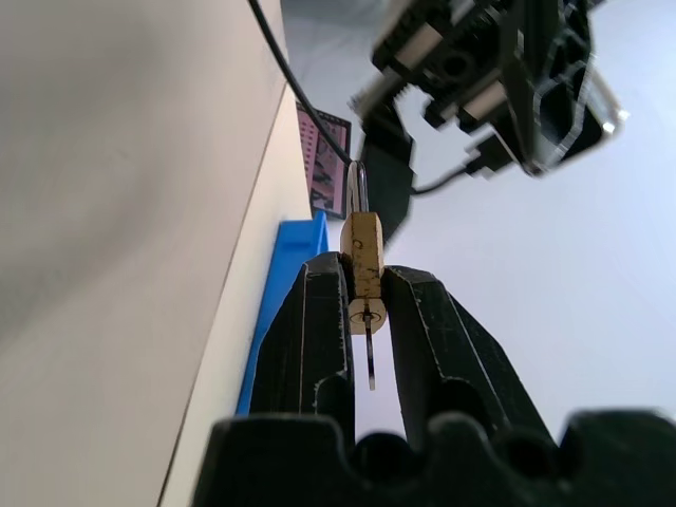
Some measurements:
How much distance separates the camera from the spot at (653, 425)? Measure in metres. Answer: 0.054 m
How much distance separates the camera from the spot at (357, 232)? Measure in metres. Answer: 0.104 m
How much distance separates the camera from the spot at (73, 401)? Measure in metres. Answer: 0.197 m
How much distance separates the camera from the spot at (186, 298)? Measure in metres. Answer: 0.310 m
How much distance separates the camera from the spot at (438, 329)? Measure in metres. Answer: 0.070 m
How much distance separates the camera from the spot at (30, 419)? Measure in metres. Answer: 0.173 m
